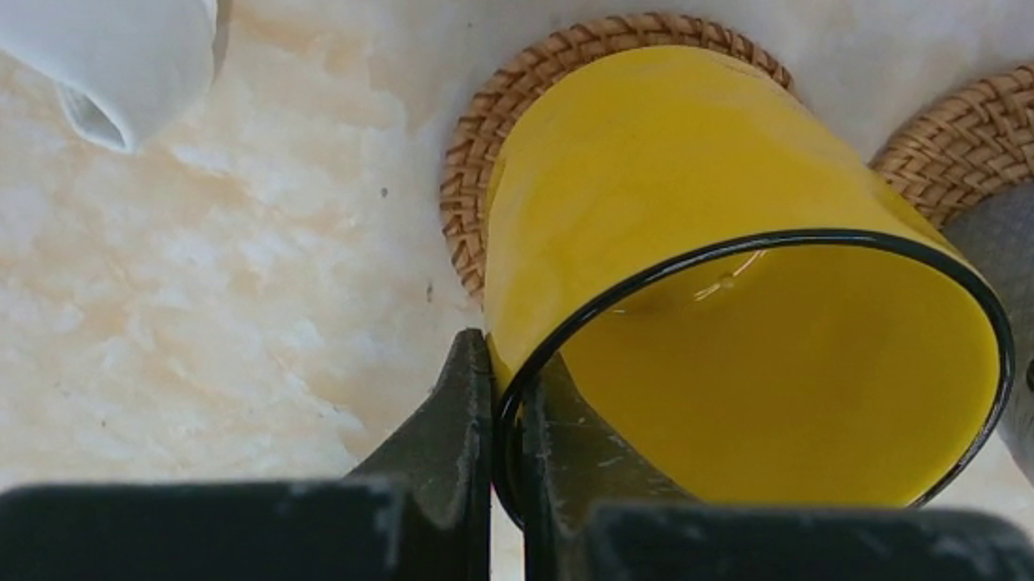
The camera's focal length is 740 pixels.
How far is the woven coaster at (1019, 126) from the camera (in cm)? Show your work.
Physical span ~ 3.1 cm
Edges: (978, 82), (1006, 188)
Span in pixels = sqrt((1006 - 978)**2 + (188 - 82)**2) = 110 px
Distance = focal length * physical span / span in pixels = 740 * 3.1 / 110 = 20.9 cm
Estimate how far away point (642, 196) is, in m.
0.117
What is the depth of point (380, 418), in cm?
24.9
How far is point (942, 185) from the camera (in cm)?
20.1
